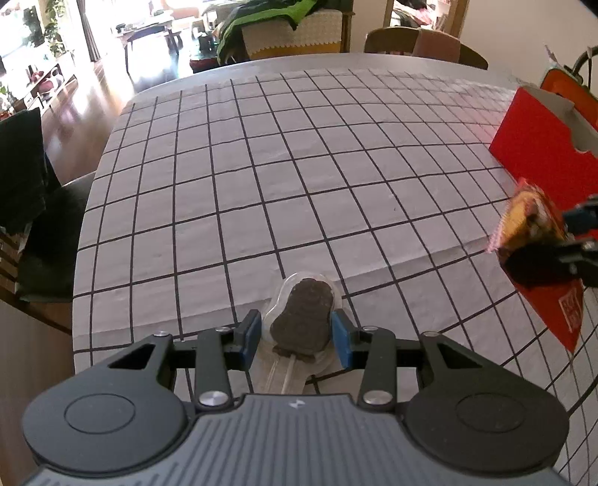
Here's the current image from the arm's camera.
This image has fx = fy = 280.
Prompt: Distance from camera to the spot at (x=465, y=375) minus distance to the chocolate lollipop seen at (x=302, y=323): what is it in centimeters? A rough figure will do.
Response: Roughly -9 cm

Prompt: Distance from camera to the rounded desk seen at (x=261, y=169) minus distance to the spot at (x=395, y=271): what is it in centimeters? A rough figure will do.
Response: Roughly 5 cm

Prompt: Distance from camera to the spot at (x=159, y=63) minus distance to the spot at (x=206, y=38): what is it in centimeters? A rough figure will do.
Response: Roughly 36 cm

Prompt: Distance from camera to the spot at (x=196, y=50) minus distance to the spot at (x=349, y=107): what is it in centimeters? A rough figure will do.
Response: Roughly 164 cm

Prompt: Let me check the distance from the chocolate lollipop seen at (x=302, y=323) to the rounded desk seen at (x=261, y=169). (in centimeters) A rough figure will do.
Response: Roughly 16 cm

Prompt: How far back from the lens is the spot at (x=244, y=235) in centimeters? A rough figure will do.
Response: Roughly 21 cm

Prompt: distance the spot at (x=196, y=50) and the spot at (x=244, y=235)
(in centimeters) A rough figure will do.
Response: Roughly 264 cm

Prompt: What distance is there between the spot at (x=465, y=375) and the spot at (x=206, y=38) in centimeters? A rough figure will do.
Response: Roughly 281 cm

